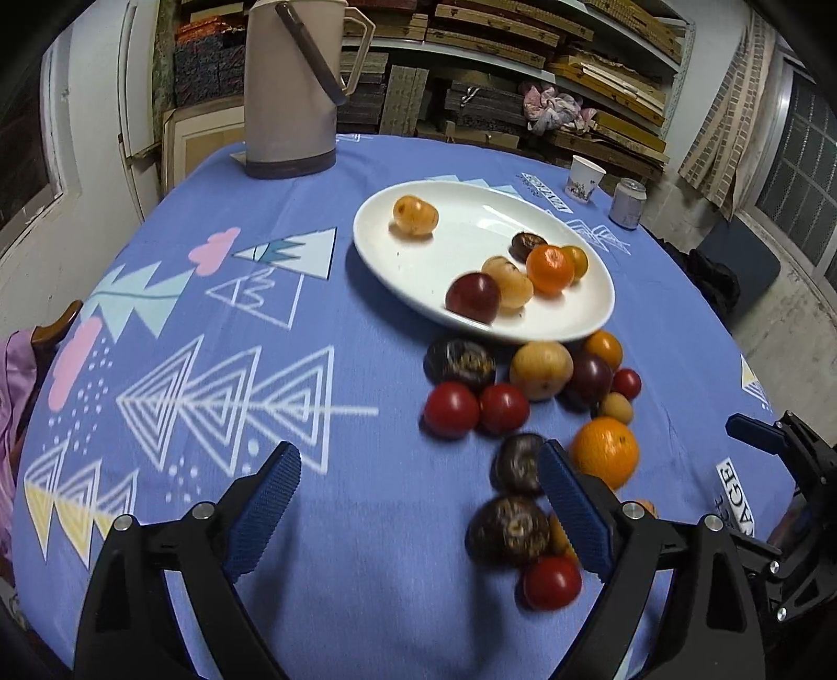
[request] From the gripper camera's point of view, where exactly is the beige thermos jug? Please answer with x, y, z in millimetres using the axes x right, y down, z forward.
[reply] (-189, -323, 356)
